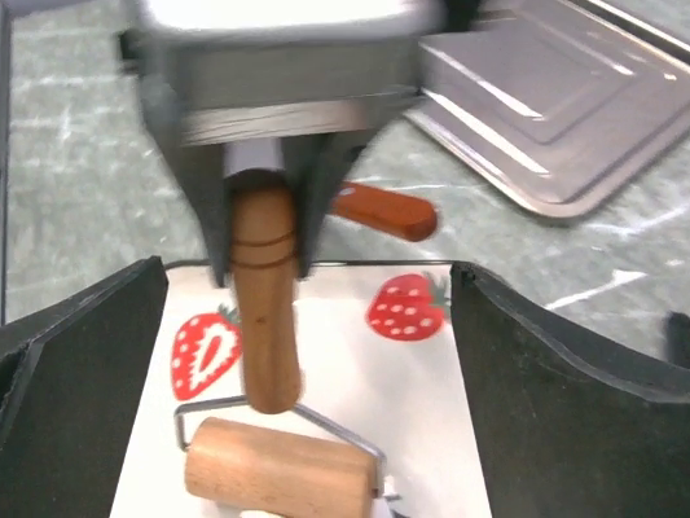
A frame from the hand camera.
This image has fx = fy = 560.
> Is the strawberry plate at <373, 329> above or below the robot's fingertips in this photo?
below
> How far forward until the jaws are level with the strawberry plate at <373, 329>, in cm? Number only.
9.4
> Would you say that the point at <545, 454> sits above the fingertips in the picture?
no
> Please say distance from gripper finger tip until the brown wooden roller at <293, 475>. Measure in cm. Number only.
17.1
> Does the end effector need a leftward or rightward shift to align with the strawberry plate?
right
